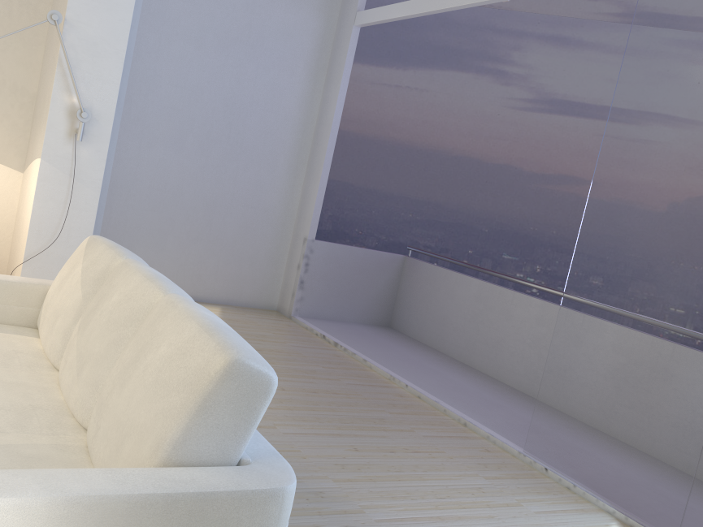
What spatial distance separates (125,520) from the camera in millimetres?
1466

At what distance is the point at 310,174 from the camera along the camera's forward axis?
6.80 meters

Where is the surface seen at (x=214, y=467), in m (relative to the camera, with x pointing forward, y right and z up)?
(1.68, -0.32, -0.48)

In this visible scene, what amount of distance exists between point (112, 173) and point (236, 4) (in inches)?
71.9

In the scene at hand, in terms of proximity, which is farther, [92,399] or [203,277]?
[203,277]

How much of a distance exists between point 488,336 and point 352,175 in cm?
455

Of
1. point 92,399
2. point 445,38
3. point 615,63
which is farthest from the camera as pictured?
point 445,38

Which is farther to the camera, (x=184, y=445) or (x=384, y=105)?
(x=384, y=105)

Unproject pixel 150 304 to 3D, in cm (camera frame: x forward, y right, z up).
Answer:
(224, -63, -13)

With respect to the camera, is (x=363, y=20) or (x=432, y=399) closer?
(x=432, y=399)

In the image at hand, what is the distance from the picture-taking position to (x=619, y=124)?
3894mm

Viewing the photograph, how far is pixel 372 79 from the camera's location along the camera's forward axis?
9.98m

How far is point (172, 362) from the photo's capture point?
1.83 metres

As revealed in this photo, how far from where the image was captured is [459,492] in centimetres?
341

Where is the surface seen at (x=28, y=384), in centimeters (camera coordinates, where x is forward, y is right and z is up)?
(246, -112, -42)

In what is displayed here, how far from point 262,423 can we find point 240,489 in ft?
7.17

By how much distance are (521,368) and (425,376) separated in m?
0.82

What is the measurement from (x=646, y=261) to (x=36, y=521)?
3.12 m

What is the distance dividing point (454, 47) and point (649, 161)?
6353 mm

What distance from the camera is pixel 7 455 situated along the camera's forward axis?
6.25 ft

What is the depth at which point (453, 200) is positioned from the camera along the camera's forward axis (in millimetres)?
9642

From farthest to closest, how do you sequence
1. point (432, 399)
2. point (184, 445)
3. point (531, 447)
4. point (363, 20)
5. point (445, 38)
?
point (445, 38), point (363, 20), point (432, 399), point (531, 447), point (184, 445)

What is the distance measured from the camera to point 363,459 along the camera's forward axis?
11.7 ft
